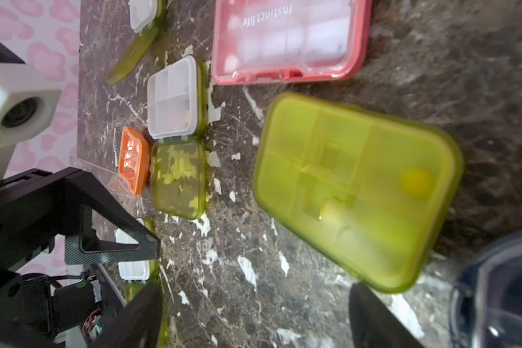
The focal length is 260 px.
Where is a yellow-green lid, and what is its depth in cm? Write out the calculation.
Pixel: (359, 174)
Opposite edges: (255, 170), (443, 218)
Span in the image = √((443 - 255)² + (218 - 170)²) = 194 px
Actual span ≈ 9.6 cm
Distance from the camera = focal length × actual span / span in the image = 260 × 9.6 / 194 = 12.9 cm
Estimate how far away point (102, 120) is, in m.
0.468
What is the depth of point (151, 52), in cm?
32.3
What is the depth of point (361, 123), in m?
0.119
